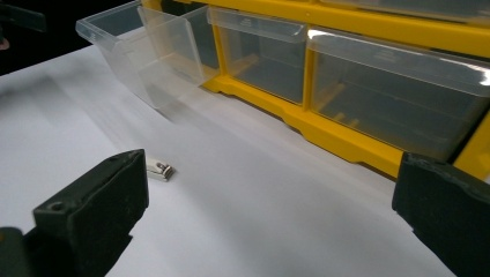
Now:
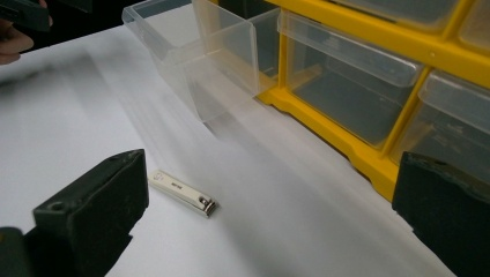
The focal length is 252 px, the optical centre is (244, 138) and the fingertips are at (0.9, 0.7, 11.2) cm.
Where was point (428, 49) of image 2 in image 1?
[304, 11]
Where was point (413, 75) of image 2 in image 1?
[301, 32]
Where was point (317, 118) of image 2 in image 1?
[254, 92]
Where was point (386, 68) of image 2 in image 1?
[284, 32]
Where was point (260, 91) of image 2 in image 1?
[206, 80]
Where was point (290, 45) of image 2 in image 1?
[223, 36]
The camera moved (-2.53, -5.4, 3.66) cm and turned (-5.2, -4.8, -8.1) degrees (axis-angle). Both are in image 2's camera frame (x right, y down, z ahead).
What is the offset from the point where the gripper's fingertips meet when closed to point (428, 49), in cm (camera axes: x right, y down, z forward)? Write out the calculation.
Same point in image 1: (304, 11)
Lens distortion: small
Corrected for the turn = (304, 11) rotated by (5.2, 4.8, 8.1) degrees = (351, -11)
Parallax in x = 351 - 428 = -77 px
Pixels from centre = 351 - 244 = 107 px
Depth = (focal length * move right - pixels from centre * move ahead) / parallax = (252 * (-2.53) - 107 * 3.66) / (-77) = (-637.56 - 391.62) / (-77) = -1029.18 / (-77) = 13.4 cm
Right of the camera = (x - centre x) * depth / focal length = (428 - 244) * 13.4 / 252 = 9.8 cm
Down from the camera = (y - centre y) * depth / focal length = (49 - 138) * 13.4 / 252 = -4.7 cm
From the fingertips = (right, down, depth) - fingertips = (9.8, -4.7, 13.4) - (0.9, 0.7, 11.2) = (8.9, -5.4, 2.2) cm
Would the fingertips close on that exact spot? no
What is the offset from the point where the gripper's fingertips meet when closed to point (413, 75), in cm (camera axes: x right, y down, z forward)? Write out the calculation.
Same point in image 1: (301, 32)
Lens distortion: small
Corrected for the turn = (301, 32) rotated by (5.2, 4.8, 8.1) degrees = (344, 12)
Parallax in x = 344 - 413 = -69 px
Pixels from centre = 344 - 244 = 100 px
Depth = (focal length * move right - pixels from centre * move ahead) / parallax = (252 * (-2.53) - 100 * 3.66) / (-69) = (-637.56 - 366) / (-69) = -1003.56 / (-69) = 14.5 cm
Right of the camera = (x - centre x) * depth / focal length = (413 - 244) * 14.5 / 252 = 9.7 cm
Down from the camera = (y - centre y) * depth / focal length = (75 - 138) * 14.5 / 252 = -3.6 cm
From the fingertips = (right, down, depth) - fingertips = (9.7, -3.6, 14.5) - (0.9, 0.7, 11.2) = (8.8, -4.3, 3.3) cm
Would the fingertips close on that exact spot? no
